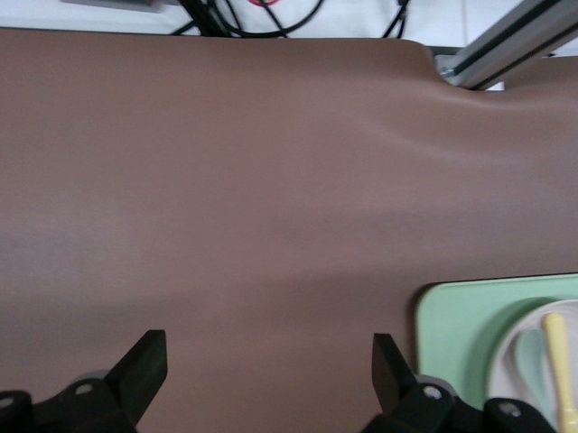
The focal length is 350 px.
<question>Teleop question: on the wrist feed, do I drive up or down to aim at the plate @ (507, 383)?
A: down B: up</question>
<answer>A</answer>
<question>If the gripper were to line up with the plate @ (507, 383), would it shift left or right?
A: right B: left</question>
<answer>A</answer>
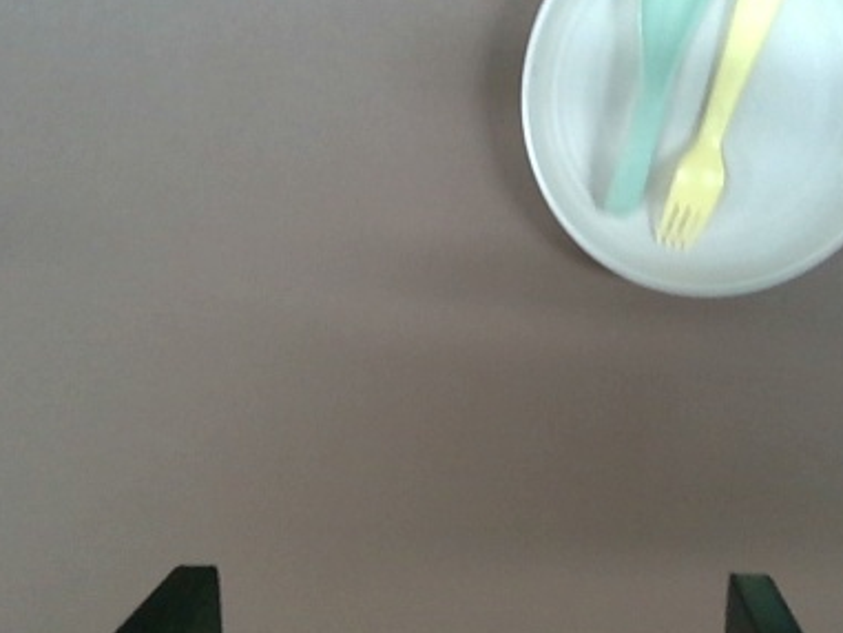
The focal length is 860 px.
<question>Teleop question: on the wrist feed, do I drive up or down to aim at the plate @ (828, 109)?
A: down B: up</question>
<answer>B</answer>
<question>If the gripper were to line up with the plate @ (828, 109), would it shift left or right?
A: right B: left</question>
<answer>A</answer>
